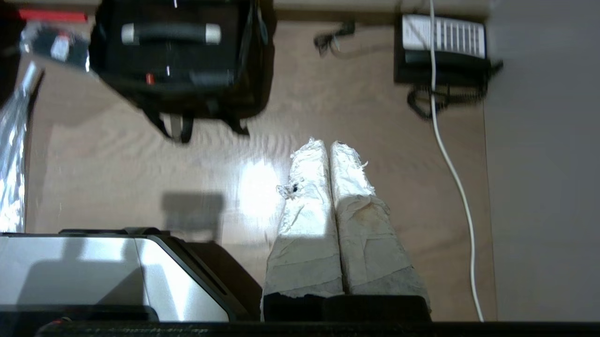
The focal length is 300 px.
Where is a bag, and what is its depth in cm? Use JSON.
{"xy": [178, 55], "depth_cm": 59.8}
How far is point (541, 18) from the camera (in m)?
0.552
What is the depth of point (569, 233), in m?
0.486
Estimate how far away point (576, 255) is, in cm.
47.4
